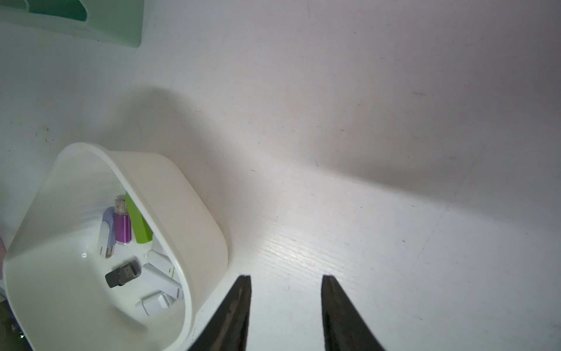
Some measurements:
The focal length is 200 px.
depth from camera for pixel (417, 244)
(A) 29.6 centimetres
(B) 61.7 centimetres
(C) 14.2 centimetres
(C)
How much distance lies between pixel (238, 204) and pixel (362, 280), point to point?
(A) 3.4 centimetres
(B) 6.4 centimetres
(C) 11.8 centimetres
(C)
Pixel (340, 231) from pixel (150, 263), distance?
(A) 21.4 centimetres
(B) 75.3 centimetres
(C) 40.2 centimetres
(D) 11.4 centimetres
(A)
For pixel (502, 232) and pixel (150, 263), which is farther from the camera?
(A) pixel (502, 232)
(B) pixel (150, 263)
(B)
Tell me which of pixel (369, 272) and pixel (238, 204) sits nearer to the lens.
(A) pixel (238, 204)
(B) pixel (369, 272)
(B)
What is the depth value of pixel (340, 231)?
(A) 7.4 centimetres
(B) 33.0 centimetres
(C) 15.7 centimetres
(C)
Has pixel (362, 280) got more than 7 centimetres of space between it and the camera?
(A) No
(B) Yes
(B)
